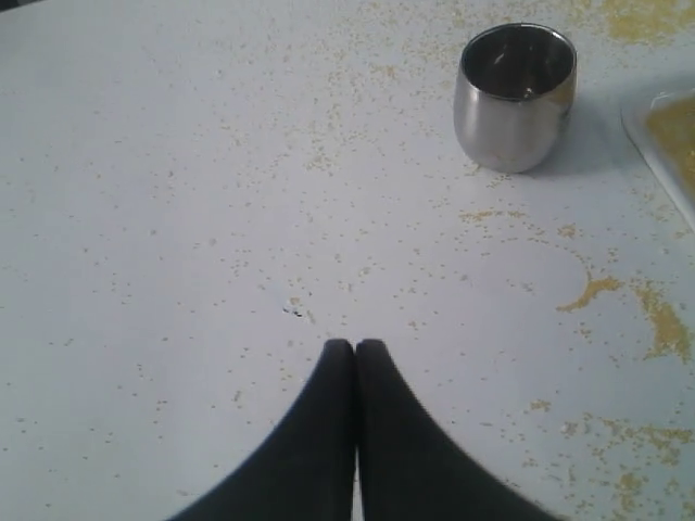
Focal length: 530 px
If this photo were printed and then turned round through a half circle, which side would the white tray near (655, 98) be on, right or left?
left
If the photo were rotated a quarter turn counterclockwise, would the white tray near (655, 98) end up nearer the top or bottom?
top
